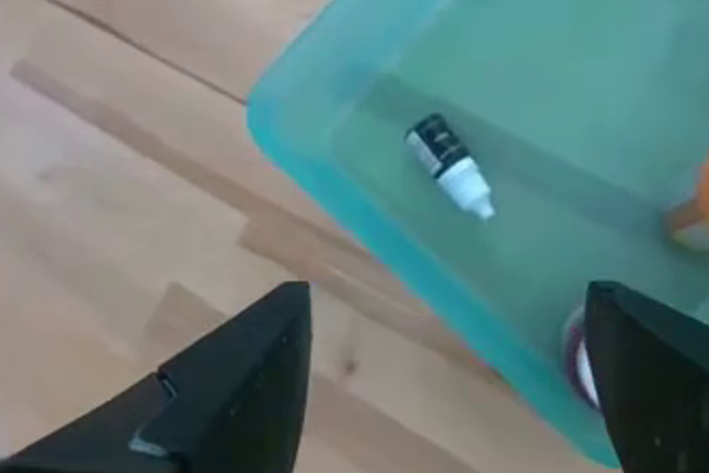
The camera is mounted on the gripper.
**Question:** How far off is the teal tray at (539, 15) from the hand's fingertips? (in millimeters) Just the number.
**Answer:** 226

